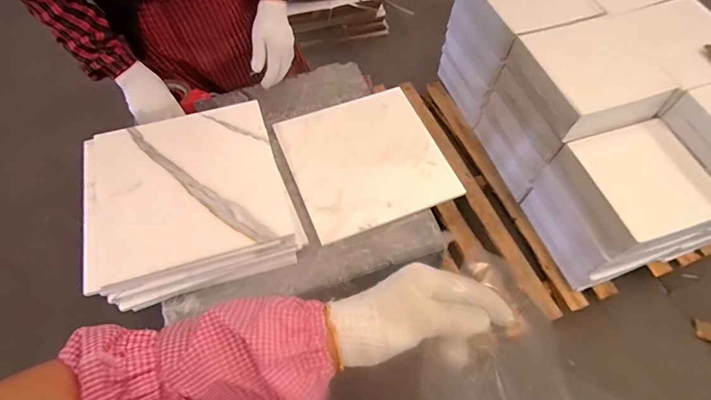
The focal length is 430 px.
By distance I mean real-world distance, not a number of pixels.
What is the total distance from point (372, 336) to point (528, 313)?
110.0cm

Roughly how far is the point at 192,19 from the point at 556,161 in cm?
100.8

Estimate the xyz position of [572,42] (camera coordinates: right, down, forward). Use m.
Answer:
(0.647, -0.470, 1.277)

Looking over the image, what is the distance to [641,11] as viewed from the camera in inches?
52.62

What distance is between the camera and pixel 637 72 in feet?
3.961

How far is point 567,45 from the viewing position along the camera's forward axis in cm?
126.6

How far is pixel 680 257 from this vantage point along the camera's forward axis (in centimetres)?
136.2

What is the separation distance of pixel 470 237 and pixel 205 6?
3.253 ft

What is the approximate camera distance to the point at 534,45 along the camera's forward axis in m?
1.253

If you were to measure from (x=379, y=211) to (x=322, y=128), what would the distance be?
0.804 ft

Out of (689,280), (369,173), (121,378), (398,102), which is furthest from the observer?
(689,280)

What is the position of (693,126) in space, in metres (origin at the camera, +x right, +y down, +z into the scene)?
(0.922, -0.199, 1.169)

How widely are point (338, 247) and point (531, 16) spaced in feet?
3.313

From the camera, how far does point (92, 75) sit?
78.0cm

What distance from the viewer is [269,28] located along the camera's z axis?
33.04 inches

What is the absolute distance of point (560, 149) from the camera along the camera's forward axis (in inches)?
47.43

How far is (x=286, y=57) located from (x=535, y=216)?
92.8 centimetres

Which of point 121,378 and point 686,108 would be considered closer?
point 121,378

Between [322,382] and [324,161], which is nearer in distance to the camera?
[322,382]

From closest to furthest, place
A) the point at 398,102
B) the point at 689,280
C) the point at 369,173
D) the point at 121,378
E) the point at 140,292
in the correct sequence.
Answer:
1. the point at 121,378
2. the point at 140,292
3. the point at 369,173
4. the point at 398,102
5. the point at 689,280

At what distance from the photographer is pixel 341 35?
1.920m

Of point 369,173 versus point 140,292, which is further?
point 369,173

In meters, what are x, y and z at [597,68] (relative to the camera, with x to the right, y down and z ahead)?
(0.687, -0.373, 1.217)
